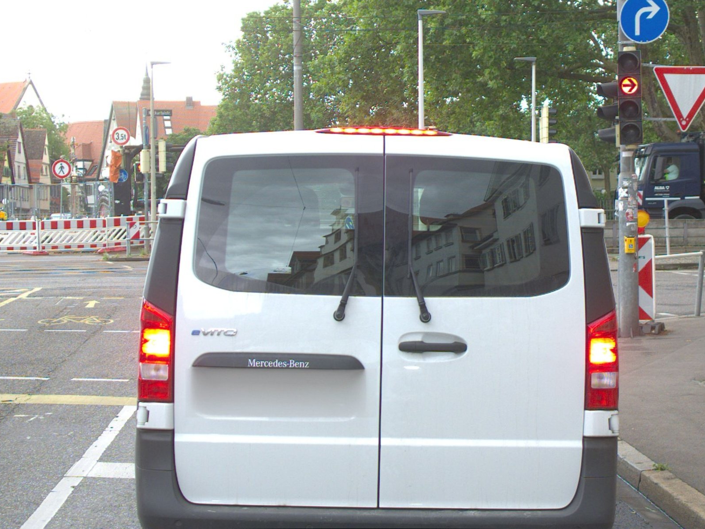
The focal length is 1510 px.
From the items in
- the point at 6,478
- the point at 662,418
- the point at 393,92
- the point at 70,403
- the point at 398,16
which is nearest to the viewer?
the point at 6,478

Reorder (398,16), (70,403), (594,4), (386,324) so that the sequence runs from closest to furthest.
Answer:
(386,324) → (70,403) → (594,4) → (398,16)

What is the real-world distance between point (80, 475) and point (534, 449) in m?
4.11

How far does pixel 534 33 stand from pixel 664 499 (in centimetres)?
3506

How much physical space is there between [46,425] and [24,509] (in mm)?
2880

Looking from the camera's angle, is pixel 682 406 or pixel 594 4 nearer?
pixel 682 406

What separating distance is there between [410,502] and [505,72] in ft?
123

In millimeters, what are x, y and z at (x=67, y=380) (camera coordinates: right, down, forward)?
(-2522, 1017, 13367)

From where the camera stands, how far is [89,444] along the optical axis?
1008 cm

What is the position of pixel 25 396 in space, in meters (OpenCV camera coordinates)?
(-2.65, 1.06, 12.27)

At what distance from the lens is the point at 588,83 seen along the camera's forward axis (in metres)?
48.8

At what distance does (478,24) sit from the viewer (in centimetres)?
4269

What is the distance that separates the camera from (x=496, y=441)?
549 cm

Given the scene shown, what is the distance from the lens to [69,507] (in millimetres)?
8007

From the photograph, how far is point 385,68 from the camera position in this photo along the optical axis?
158 ft

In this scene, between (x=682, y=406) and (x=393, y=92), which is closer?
(x=682, y=406)

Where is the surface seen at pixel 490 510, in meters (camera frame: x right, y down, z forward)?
(0.50, 0.88, 5.45)

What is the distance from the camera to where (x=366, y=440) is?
544 centimetres

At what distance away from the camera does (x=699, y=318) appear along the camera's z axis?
68.2 ft

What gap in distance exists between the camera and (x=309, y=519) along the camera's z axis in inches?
216

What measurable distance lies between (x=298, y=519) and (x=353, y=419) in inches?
16.5

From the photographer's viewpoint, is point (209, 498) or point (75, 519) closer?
point (209, 498)

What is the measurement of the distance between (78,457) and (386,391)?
4520mm
